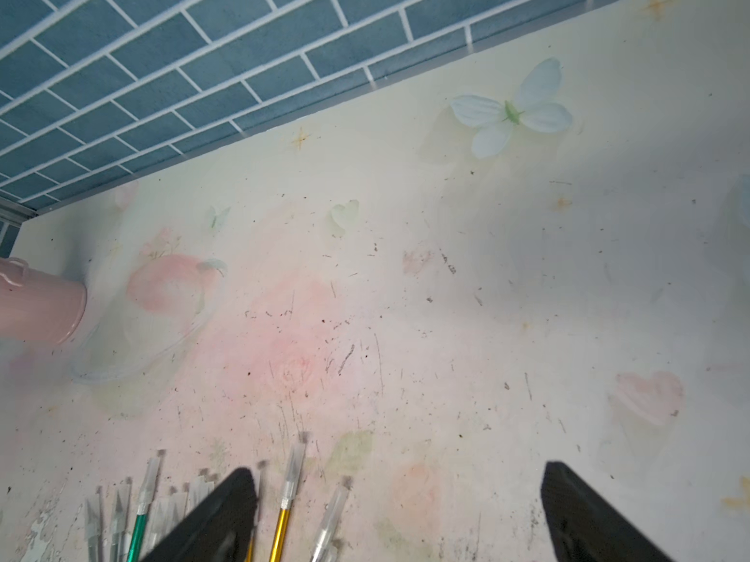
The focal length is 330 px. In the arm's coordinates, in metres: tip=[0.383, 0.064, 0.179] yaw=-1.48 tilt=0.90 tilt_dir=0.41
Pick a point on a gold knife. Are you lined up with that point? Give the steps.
Gold knife: pixel (280, 529)
Spot straight below the gripper: (476, 450)
Gap right in the image ≈ -0.166 m
Gap up in the image ≈ -0.061 m
Image right, in the arm's axes = (cos(yaw), sin(yaw)) = (cos(-1.48), sin(-1.48)) = (0.091, -0.996)
Image up, in the arm's axes = (-sin(yaw), cos(yaw)) = (0.996, 0.091)
Move = gap right × image right + gap up × image up = -0.166 × (0.091, -0.996) + (-0.061) × (0.996, 0.091) = (-0.076, 0.160) m
Goal = tip + move = (0.383, 0.064) + (-0.076, 0.160) = (0.307, 0.224) m
Distance to move = √((-0.076)² + 0.160²) = 0.177 m
Lined up (within 0.02 m)? 0.177 ≥ 0.02, so no
